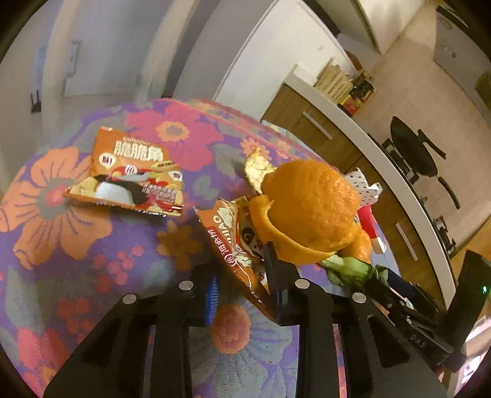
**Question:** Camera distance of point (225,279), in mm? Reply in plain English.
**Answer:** Along the camera's viewing axis, point (225,279) is 132 mm out.

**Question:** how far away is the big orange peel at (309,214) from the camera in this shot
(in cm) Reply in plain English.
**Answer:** The depth of the big orange peel at (309,214) is 12.0 cm.

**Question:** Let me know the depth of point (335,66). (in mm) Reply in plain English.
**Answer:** Point (335,66) has a depth from the camera of 583 mm.

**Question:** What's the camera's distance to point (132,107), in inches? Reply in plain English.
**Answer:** Relative to the camera, point (132,107) sits at a depth of 8.0 in.

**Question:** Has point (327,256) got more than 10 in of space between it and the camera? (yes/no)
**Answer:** no

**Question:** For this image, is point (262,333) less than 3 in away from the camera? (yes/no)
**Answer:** no

